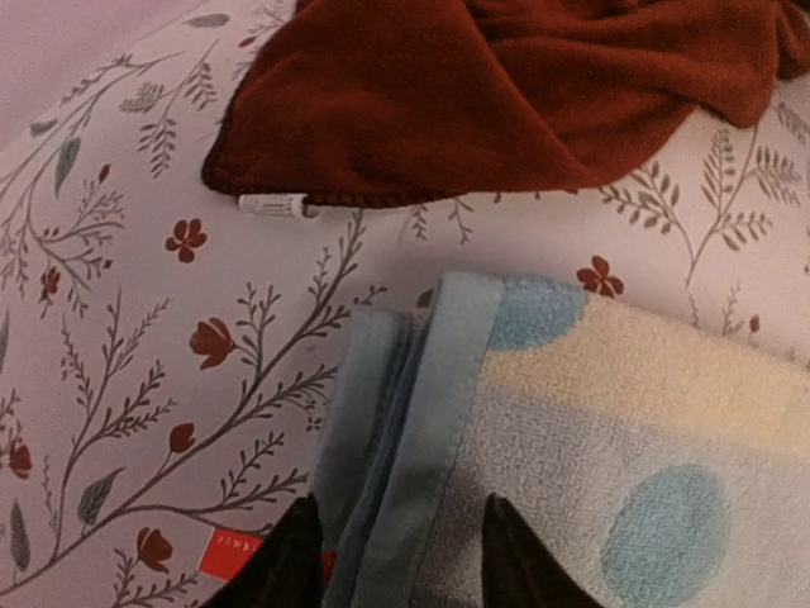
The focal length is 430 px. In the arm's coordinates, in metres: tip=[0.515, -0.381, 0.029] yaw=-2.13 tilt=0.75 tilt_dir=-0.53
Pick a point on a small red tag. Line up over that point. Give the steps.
Small red tag: pixel (229, 550)
Where the gripper would land: (403, 514)
Gap right in the image ~ -0.054 m
Gap up in the image ~ -0.020 m
Image right, in the arm's axes = (cos(yaw), sin(yaw)) = (cos(-2.13), sin(-2.13)) = (-0.531, -0.848)
Image up, in the arm's axes = (-sin(yaw), cos(yaw)) = (0.848, -0.531)
Move = gap right * image right + gap up * image up = -0.054 * (-0.531, -0.848) + (-0.020) * (0.848, -0.531) = (0.012, 0.056) m
Goal = tip + move = (0.515, -0.381) + (0.012, 0.056) = (0.527, -0.325) m
Length of the move = sqrt(0.012**2 + 0.056**2) = 0.057 m
Lined up to begin with (within 0.02 m)? 0.057 >= 0.02, so no
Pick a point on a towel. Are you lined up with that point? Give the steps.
Towel: pixel (381, 101)
Where the gripper would land: (403, 514)
Gap right in the image ~ -0.006 m
Gap up in the image ~ 0.121 m
Image right, in the arm's axes = (cos(yaw), sin(yaw)) = (cos(-2.13), sin(-2.13)) = (-0.531, -0.848)
Image up, in the arm's axes = (-sin(yaw), cos(yaw)) = (0.848, -0.531)
Move = gap right * image right + gap up * image up = -0.006 * (-0.531, -0.848) + 0.121 * (0.848, -0.531) = (0.106, -0.059) m
Goal = tip + move = (0.515, -0.381) + (0.106, -0.059) = (0.621, -0.440) m
Length of the move = sqrt(0.106**2 + (-0.059)**2) = 0.121 m
Lined up (within 0.02 m)? 0.121 >= 0.02, so no
